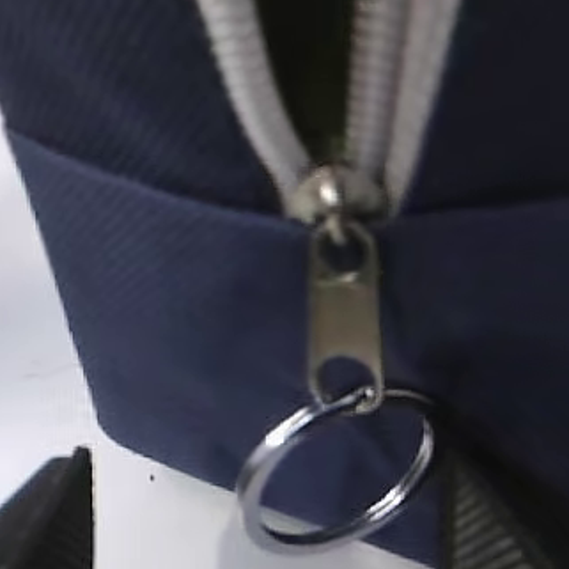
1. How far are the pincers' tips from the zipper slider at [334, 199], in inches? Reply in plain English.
The gap between the jaw tips and the zipper slider at [334, 199] is about 2.0 inches.
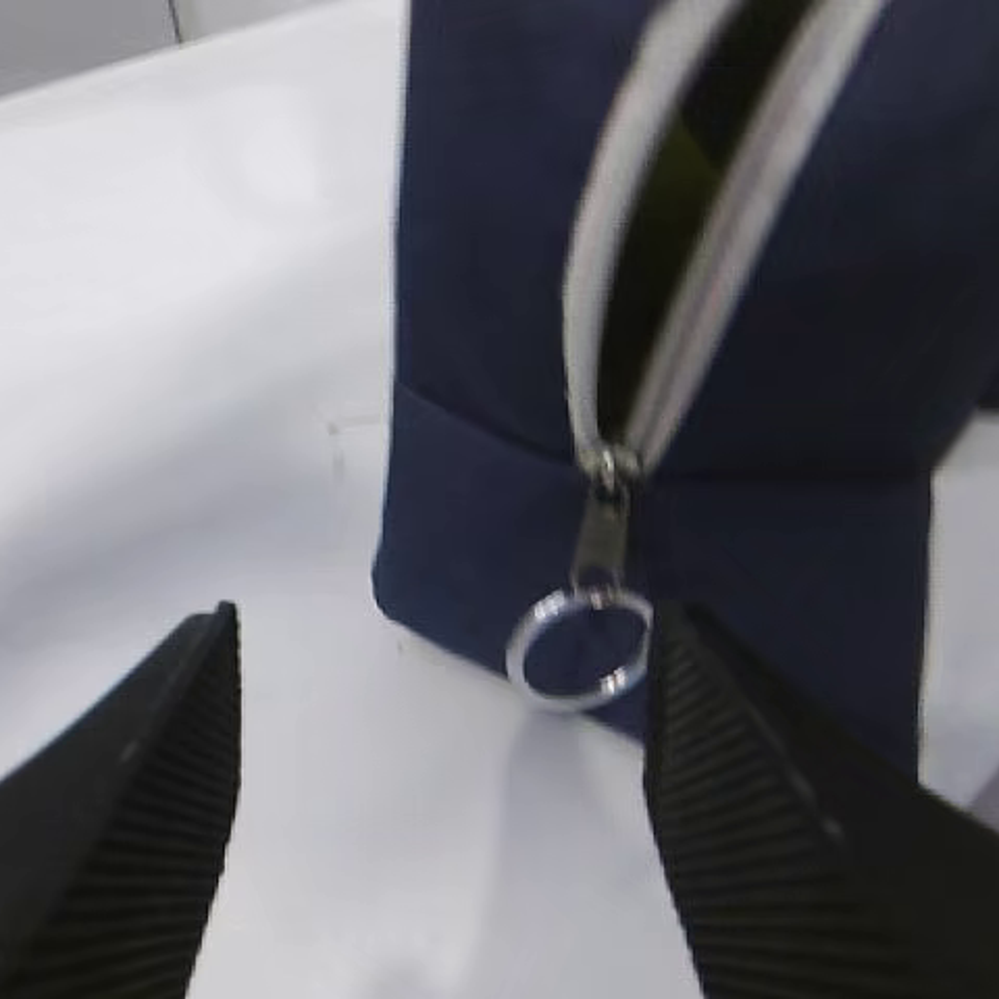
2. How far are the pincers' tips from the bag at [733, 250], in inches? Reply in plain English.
The gap between the jaw tips and the bag at [733, 250] is about 2.8 inches.
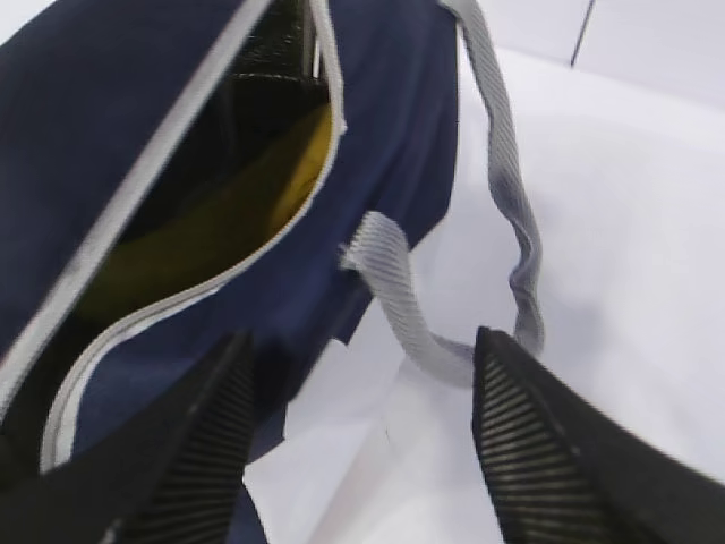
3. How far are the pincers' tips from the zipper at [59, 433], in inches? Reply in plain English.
The gap between the jaw tips and the zipper at [59, 433] is about 2.8 inches.
